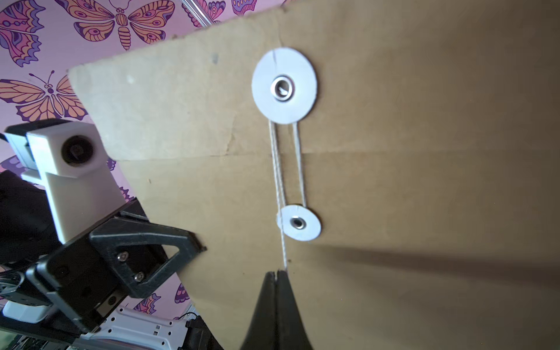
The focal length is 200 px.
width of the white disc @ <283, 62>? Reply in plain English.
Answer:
The white disc @ <283, 62> measures 2.4 centimeters across.
